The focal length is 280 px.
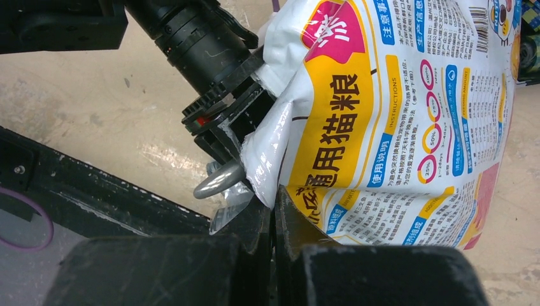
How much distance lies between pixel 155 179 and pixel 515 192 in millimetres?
486

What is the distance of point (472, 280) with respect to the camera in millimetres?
32

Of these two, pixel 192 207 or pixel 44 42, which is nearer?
pixel 44 42

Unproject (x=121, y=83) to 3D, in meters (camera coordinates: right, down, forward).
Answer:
(-0.225, -0.108, 0.403)

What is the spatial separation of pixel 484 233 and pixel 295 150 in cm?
35.0

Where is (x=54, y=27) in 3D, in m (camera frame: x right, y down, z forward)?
(-0.125, -0.074, 0.155)

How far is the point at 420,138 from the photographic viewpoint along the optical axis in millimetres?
176

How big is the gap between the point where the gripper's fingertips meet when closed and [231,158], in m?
0.09

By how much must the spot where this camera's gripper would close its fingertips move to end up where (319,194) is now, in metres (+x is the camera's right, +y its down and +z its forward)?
(0.028, -0.004, 0.015)

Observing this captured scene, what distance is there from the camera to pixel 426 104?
0.576ft

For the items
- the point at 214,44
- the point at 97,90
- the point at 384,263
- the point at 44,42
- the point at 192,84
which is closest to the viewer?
the point at 384,263

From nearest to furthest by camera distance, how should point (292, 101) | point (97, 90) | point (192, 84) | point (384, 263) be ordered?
point (384, 263) → point (292, 101) → point (192, 84) → point (97, 90)

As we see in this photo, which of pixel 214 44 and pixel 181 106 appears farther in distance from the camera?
pixel 181 106

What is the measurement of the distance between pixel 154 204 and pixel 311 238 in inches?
15.29

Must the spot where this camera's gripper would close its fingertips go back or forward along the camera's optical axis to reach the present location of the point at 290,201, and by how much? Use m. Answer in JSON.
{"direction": "back", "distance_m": 0.030}

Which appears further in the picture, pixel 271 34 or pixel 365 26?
pixel 271 34

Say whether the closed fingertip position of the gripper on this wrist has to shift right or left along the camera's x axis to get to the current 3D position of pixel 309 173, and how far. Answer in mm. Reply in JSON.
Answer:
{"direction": "right", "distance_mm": 21}

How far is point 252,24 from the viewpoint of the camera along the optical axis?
14.38 inches

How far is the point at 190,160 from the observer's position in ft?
1.32

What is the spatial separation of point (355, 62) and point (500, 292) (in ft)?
1.32

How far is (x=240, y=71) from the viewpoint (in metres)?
0.20

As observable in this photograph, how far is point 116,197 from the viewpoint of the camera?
42.3 cm

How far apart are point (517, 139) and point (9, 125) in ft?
2.40

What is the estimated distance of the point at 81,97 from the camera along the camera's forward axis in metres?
0.41

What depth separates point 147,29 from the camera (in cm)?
21.0

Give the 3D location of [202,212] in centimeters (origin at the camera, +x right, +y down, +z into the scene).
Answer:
(-10.8, 8.2, 40.8)

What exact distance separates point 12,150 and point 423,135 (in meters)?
0.56
